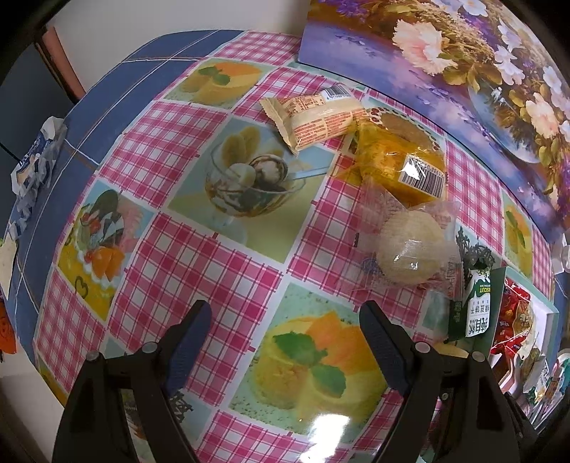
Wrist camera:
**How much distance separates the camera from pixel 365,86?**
0.23 metres

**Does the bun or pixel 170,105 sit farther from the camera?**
pixel 170,105

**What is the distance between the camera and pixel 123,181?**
0.18 metres

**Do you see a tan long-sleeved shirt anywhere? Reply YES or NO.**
NO

